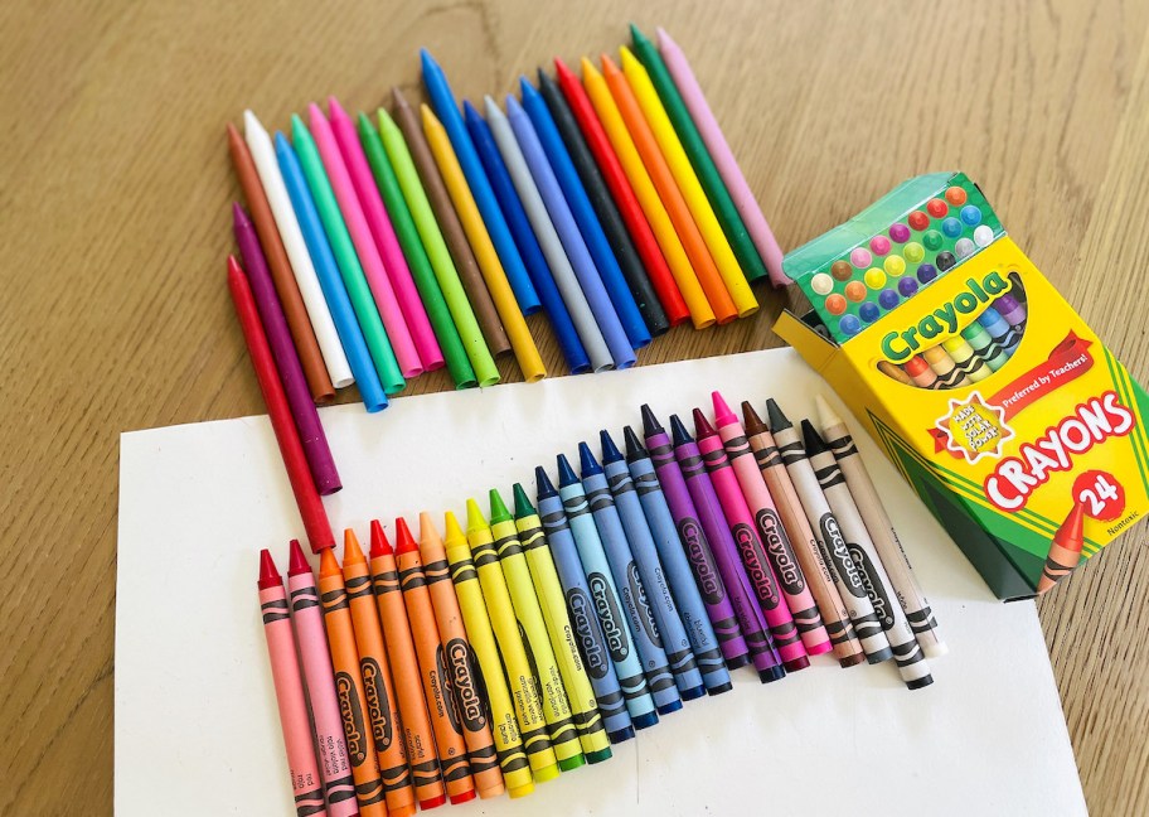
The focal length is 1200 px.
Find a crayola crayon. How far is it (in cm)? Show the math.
Position in the image: (405, 673)
Edges: (374, 520), (432, 807)
Apparent size = √((432 − 374)² + (807 − 520)²) = 293 px
Real size ≈ 9.1 cm
Depth = focal length × real size ÷ apparent size = 1200 × 9.1 ÷ 293 = 37.3 cm
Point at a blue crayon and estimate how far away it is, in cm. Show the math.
Position in the image: (330, 278)
Edges: (277, 131), (378, 409)
Apparent size = √((378 − 277)² + (409 − 131)²) = 296 px
Real size ≈ 9.9 cm
Depth = focal length × real size ÷ apparent size = 1200 × 9.9 ÷ 296 = 40.1 cm
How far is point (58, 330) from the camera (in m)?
0.407
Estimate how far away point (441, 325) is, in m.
0.402
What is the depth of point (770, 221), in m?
0.427
